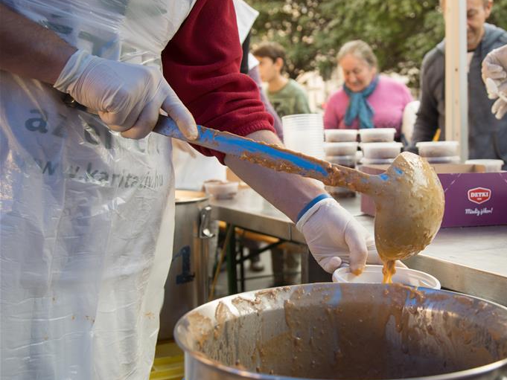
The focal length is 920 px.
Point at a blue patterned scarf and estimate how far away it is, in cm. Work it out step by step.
Location: (360, 105)
Edges: (359, 127), (376, 76)
Span in the image = √((376 − 359)² + (127 − 76)²) = 54 px
Physical span ≈ 22.1 cm
Depth = focal length × physical span / span in the image = 920 × 22.1 / 54 = 376.5 cm
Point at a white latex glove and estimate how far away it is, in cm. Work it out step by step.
Location: (123, 94)
Edges: (62, 69), (195, 124)
Span in the image = √((195 − 62)² + (124 − 69)²) = 144 px
Physical span ≈ 18.7 cm
Depth = focal length × physical span / span in the image = 920 × 18.7 / 144 = 119.5 cm
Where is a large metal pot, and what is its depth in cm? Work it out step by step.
Location: (187, 259)
Edges: (171, 337), (199, 191)
Span in the image = √((199 − 171)² + (337 − 191)²) = 149 px
Physical span ≈ 33.1 cm
Depth = focal length × physical span / span in the image = 920 × 33.1 / 149 = 204.4 cm
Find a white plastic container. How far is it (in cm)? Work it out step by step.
Location: (378, 277)
Edges: (332, 274), (438, 281)
Span in the image = √((438 − 332)² + (281 − 274)²) = 106 px
Physical span ≈ 15.0 cm
Depth = focal length × physical span / span in the image = 920 × 15.0 / 106 = 130.2 cm
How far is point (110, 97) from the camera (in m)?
1.196
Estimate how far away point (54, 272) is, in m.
1.226
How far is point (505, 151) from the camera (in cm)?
293.7
